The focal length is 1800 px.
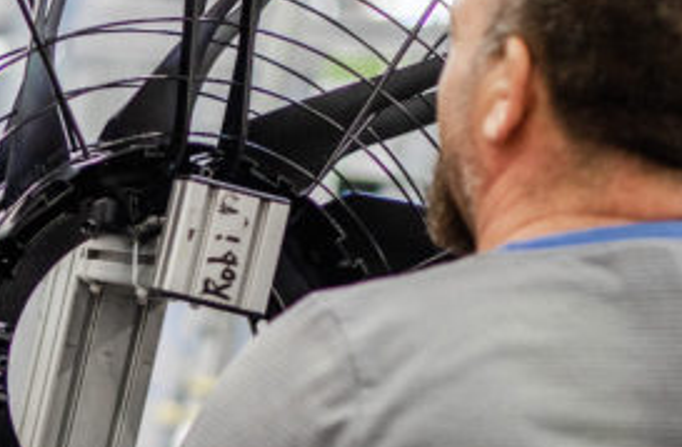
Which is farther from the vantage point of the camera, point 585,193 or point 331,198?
point 331,198

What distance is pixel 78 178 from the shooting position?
3.90 ft

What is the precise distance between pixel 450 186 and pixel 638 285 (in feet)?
0.52

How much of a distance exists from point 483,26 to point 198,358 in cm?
391

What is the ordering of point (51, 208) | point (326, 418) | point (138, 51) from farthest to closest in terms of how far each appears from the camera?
point (138, 51) > point (51, 208) > point (326, 418)

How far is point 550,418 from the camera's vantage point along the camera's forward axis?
3.09ft

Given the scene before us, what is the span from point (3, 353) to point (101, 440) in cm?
20

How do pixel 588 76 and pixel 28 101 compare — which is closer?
pixel 588 76

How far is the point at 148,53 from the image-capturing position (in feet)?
10.3

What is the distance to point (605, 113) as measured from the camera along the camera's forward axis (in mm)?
1013

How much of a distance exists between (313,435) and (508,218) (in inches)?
8.1

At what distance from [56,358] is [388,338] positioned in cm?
45

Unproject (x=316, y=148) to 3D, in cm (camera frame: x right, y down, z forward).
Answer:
(-2, -5, 127)

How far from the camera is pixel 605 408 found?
0.95 m

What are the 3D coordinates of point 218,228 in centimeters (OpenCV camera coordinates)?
(-8, 0, 116)

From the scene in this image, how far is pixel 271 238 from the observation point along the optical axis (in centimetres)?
118

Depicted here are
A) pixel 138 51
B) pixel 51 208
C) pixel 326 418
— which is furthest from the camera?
pixel 138 51

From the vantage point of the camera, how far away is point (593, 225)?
3.42ft

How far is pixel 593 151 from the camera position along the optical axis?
1.03 metres

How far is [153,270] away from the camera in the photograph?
1.23 metres

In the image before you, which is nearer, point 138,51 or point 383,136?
point 383,136

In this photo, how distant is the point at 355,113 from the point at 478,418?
406mm

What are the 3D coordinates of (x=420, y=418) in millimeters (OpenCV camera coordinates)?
(41, 99, 928)
